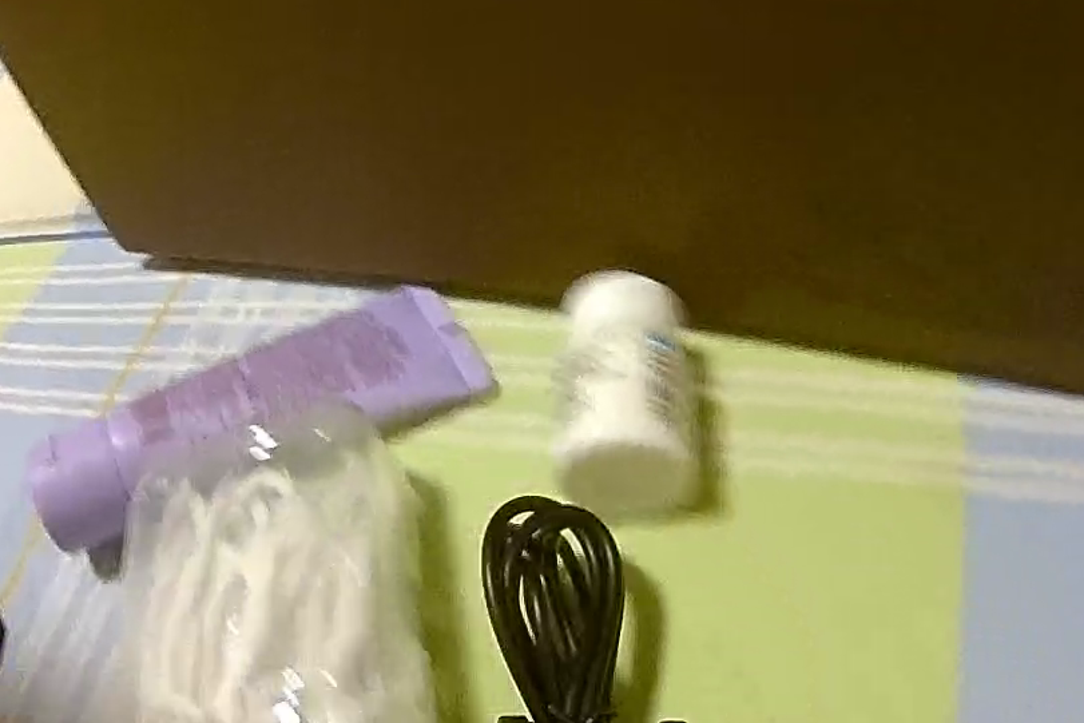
How long is the small white bottle from one end to the other? Use mm. A rough figure will do. about 53 mm
The small white bottle @ (626,397) and the purple tube @ (274,405): distance? Use mm. A rough figure will do. about 83 mm
Which is at less depth: the small white bottle or the brown cardboard box? the brown cardboard box
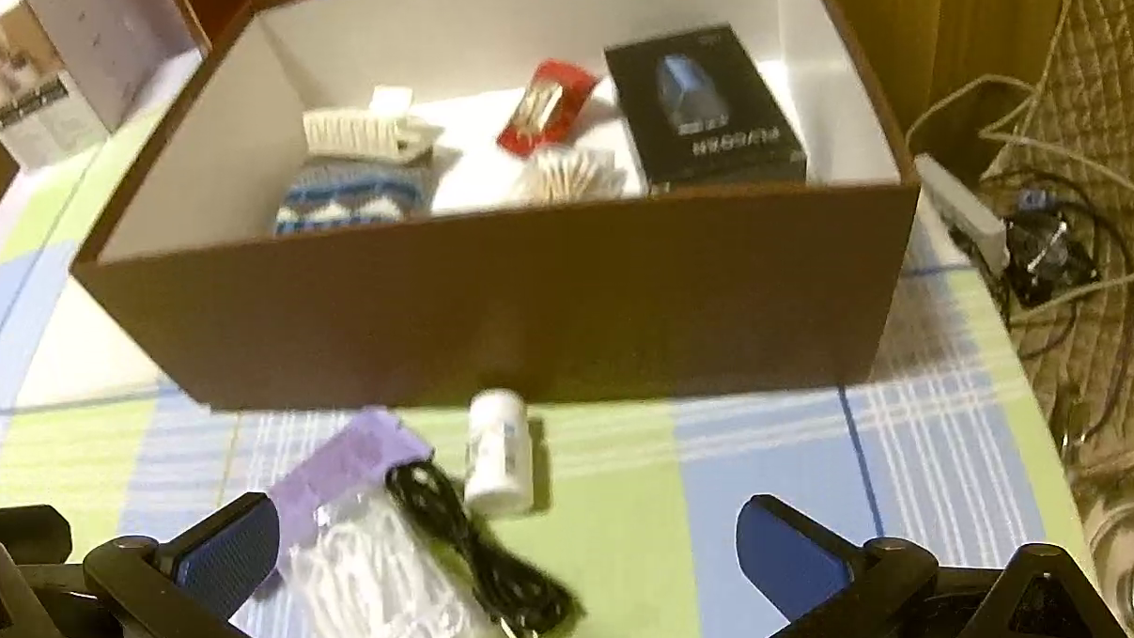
The small white bottle @ (502,453) and the brown box @ (511,321): distance? Use mm. A rough figure will do. about 54 mm
Which is at less depth: the brown box or the purple tube? the brown box
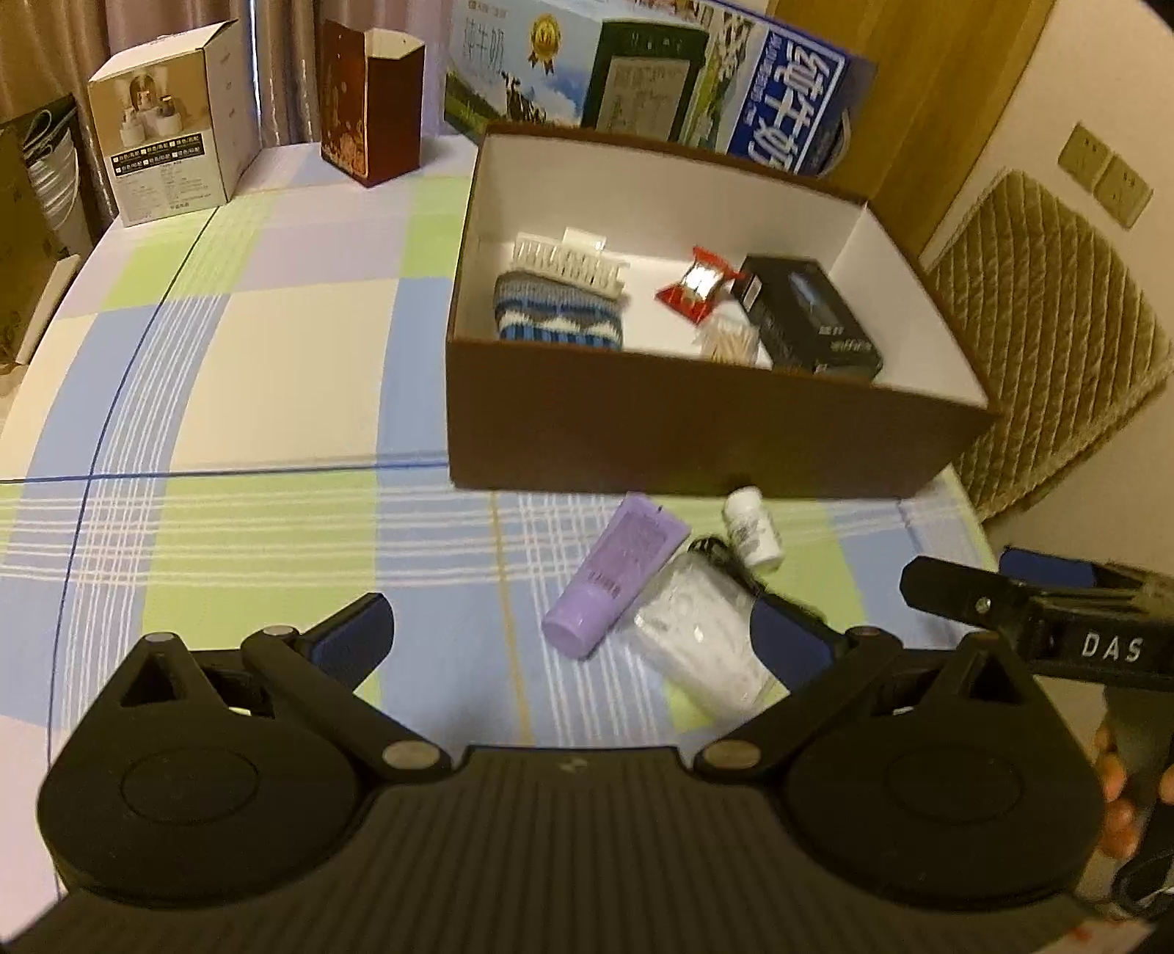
The red snack packet @ (694,287) and the white comb clip @ (569,261): distance? Use mm. A rough figure will do. about 105 mm
Which is at less depth: the white comb clip or the purple tube? the purple tube
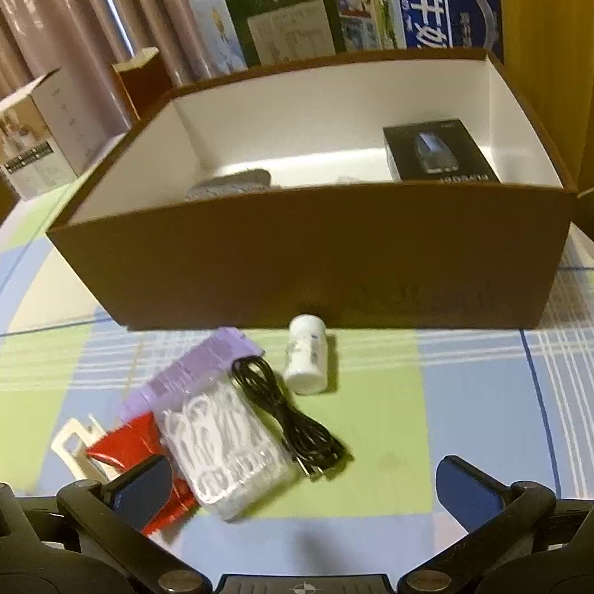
The purple tube @ (187,371) and the red sachet @ (130,448): distance? Use mm. A rough figure will do. about 71 mm
Which is at less depth: the black carton or the red sachet? the red sachet
